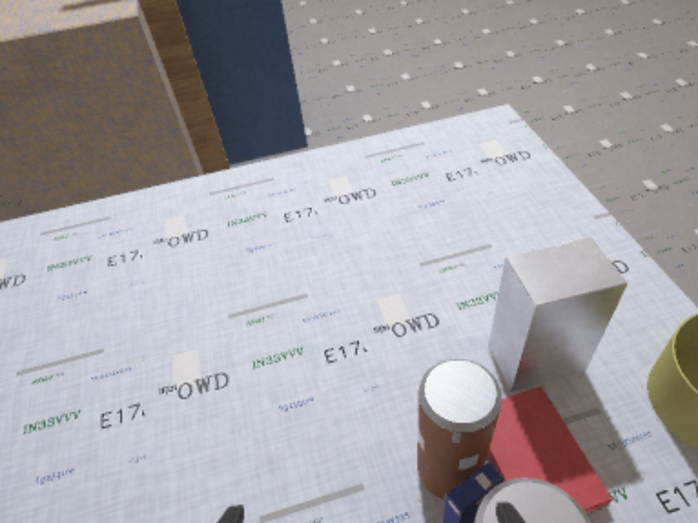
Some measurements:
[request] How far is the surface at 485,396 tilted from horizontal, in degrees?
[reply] 2
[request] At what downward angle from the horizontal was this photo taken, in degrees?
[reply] 46
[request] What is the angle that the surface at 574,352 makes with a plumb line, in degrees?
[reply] 0
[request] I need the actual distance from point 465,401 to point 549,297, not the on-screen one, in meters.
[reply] 0.11
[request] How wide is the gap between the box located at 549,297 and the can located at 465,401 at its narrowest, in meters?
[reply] 0.07
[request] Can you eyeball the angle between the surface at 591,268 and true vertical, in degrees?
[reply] 90
